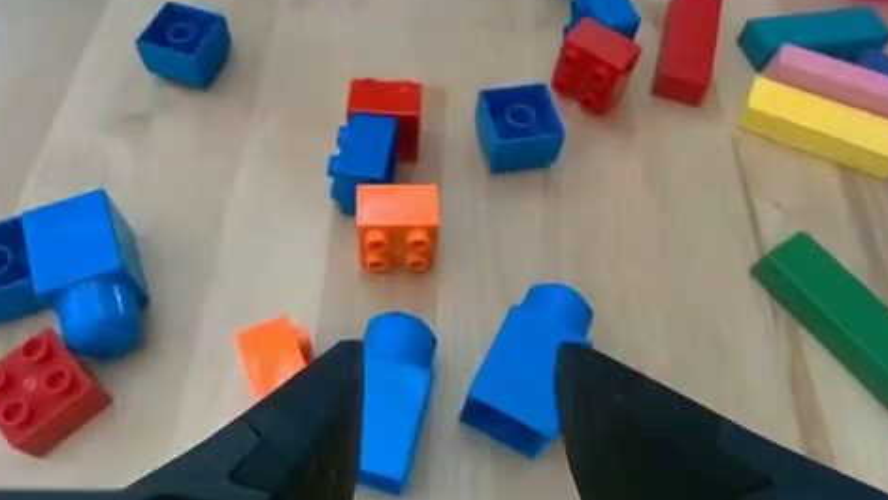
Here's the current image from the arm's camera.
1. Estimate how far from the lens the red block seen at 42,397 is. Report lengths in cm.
Roughly 20.9cm from the viewpoint.
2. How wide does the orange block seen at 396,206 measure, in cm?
About 3.0cm, judging by the image.
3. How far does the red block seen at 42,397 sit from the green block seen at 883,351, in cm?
Best guess: 30.7cm.
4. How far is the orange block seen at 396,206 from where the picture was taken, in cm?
23.5cm, roughly.
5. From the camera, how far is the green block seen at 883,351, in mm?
It's about 229mm away.
